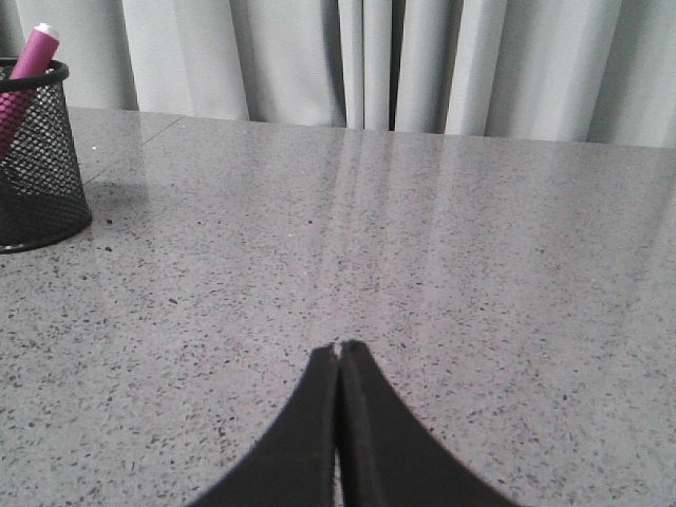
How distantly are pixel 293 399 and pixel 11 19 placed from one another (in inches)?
27.31

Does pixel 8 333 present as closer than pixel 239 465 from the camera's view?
No

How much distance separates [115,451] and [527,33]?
1.869ft

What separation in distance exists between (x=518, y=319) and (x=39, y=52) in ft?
1.033

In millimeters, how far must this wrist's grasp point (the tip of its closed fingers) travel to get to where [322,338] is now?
135

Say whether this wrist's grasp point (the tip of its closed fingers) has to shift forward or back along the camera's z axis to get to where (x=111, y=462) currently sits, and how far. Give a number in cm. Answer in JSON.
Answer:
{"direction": "forward", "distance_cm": 6.7}

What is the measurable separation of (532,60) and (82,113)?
0.512 meters

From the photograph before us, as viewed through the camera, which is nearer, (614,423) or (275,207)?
(614,423)

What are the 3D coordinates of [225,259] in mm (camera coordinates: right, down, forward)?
(-71, 10, 316)

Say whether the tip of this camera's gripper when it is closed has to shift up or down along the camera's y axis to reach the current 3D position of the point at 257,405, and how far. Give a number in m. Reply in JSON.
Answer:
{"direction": "down", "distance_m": 0.034}

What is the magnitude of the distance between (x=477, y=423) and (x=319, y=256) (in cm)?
14.9

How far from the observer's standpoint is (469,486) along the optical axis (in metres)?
0.064

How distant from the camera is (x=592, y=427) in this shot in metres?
0.209

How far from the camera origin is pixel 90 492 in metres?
0.174

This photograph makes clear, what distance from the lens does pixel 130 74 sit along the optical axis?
620 mm

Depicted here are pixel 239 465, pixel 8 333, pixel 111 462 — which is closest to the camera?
pixel 239 465

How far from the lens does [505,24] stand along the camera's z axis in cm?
57.1

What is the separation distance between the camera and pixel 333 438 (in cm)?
7.7

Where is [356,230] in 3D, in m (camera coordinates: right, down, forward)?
(0.010, -0.008, 0.358)

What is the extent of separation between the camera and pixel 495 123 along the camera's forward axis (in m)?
0.624

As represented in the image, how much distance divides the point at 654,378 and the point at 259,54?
52.0 cm

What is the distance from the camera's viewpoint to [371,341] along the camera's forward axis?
0.824ft

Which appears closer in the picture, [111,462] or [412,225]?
[111,462]

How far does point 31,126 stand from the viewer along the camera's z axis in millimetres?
289

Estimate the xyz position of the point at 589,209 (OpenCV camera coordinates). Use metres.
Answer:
(0.196, -0.026, 0.412)

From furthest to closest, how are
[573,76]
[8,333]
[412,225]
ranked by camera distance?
[573,76] → [412,225] → [8,333]

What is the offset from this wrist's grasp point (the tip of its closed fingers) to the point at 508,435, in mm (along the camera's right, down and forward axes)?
(64, 44, 86)
